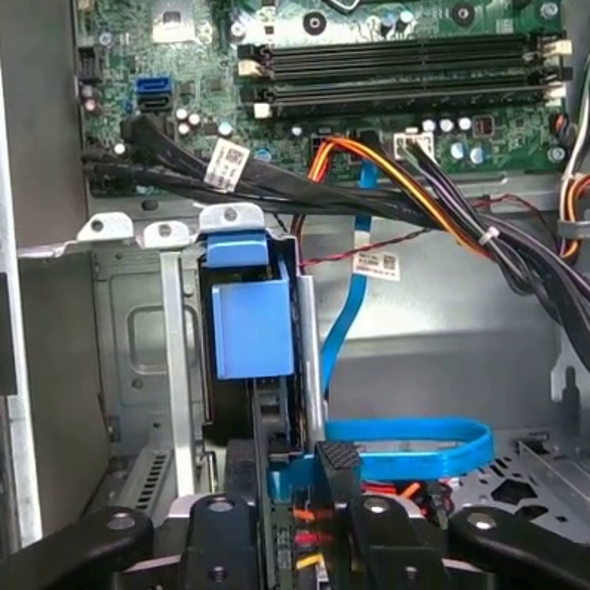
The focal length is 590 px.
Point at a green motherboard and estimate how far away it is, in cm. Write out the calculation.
Pixel: (146, 18)
Edge pixels: (76, 25), (561, 25)
Size in the image = 561 - 76 = 485 px
Real size: about 24.4 cm
Distance = focal length * real size / size in the image = 590 * 24.4 / 485 = 29.7 cm
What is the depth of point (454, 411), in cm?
32.3
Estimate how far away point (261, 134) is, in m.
0.296
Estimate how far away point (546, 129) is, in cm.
29.8
